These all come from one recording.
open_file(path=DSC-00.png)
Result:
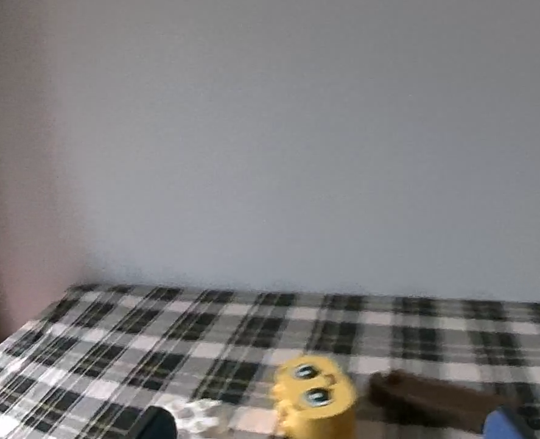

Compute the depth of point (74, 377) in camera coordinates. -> 27.4 centimetres
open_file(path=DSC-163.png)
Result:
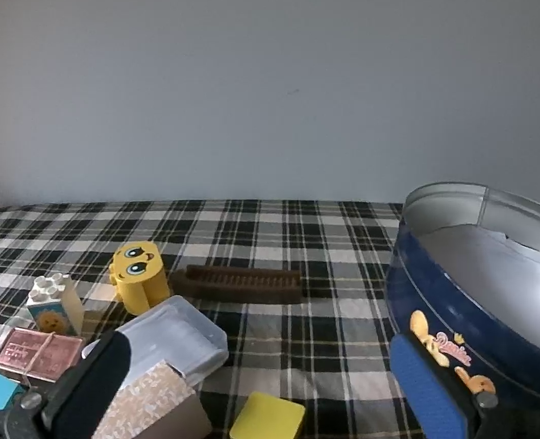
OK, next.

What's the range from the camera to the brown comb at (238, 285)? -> 22.8 centimetres
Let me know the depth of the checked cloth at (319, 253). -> 29.3 centimetres
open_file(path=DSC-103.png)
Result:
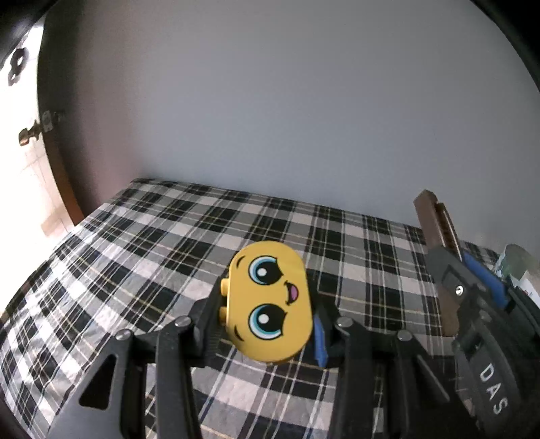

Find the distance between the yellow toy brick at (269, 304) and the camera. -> 8.8 centimetres
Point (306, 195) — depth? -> 29.2 centimetres
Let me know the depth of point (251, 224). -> 25.2 centimetres
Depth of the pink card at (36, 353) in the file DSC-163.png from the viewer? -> 14.9 centimetres
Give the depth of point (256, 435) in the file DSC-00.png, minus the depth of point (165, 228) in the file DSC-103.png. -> -4.7 centimetres
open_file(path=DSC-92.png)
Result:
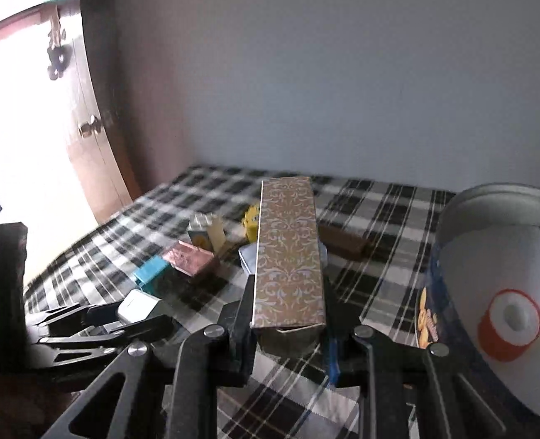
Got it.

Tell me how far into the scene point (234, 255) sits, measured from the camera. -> 30.2 centimetres
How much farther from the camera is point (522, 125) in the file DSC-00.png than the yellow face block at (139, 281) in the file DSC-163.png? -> 7.9 centimetres
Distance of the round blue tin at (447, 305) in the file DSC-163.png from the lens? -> 14.8 centimetres
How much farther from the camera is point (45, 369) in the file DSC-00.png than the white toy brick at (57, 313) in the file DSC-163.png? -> 11.8 centimetres
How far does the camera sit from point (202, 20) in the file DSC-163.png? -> 29.7 centimetres
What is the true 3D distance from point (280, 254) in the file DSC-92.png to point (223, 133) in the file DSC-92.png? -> 49.5 centimetres
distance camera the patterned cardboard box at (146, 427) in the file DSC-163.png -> 10.1 centimetres
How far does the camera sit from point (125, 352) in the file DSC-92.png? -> 6.4 centimetres
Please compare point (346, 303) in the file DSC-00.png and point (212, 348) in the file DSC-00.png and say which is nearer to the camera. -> point (212, 348) in the file DSC-00.png
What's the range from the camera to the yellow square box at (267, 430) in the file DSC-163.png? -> 11.9 centimetres
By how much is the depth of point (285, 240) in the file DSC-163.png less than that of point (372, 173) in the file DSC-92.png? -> 7.4 centimetres
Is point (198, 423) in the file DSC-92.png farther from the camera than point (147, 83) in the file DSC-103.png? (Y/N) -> N
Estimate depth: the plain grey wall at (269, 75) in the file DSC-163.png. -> 32.9 centimetres
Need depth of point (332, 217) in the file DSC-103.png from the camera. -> 26.6 centimetres
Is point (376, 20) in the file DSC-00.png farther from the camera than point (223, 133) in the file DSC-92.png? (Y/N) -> N
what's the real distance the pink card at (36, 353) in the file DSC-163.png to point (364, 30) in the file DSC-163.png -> 42.6 centimetres
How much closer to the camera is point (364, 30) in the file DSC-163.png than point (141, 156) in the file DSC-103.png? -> 4.8 centimetres
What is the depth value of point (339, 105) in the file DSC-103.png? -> 20.4 centimetres
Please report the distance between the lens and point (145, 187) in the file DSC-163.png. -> 39.1 centimetres
